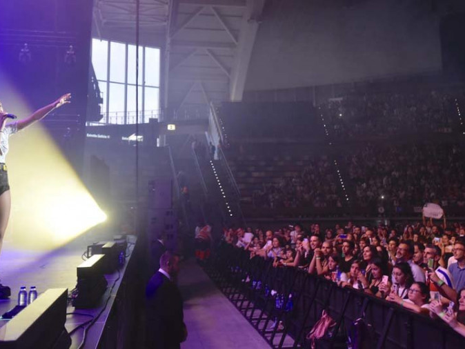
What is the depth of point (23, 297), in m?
2.789
